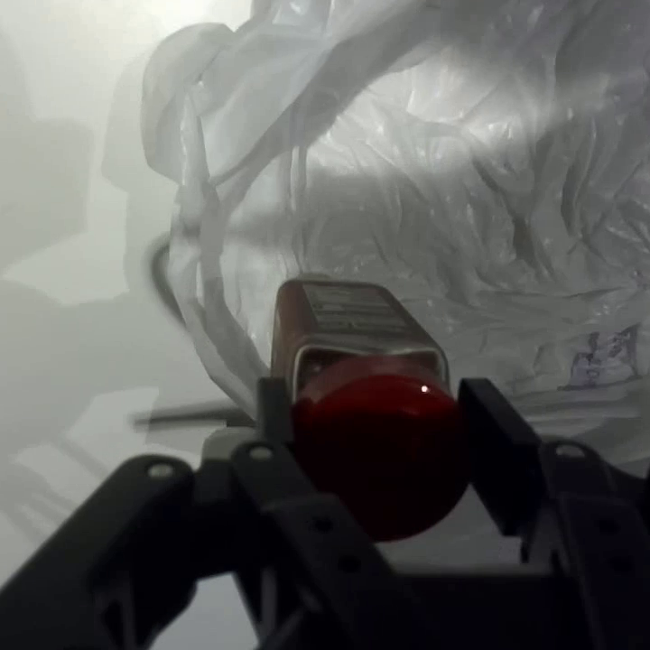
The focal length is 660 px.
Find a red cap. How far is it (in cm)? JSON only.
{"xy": [379, 439], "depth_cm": 14.6}
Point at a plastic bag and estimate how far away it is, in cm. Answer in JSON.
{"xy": [539, 161], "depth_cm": 26.9}
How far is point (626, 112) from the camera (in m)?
0.261
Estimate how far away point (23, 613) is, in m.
0.085
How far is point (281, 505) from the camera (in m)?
0.102
